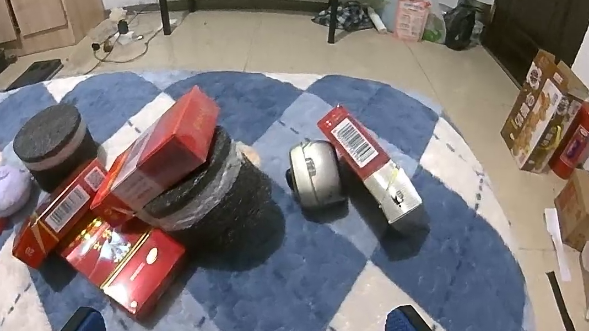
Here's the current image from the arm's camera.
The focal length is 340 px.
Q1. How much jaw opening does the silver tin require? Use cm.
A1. 3.6 cm

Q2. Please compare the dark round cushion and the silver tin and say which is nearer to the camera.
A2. the dark round cushion

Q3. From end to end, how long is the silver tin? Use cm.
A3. 5.1 cm

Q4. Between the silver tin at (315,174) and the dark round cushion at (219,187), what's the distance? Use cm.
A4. 7.4 cm

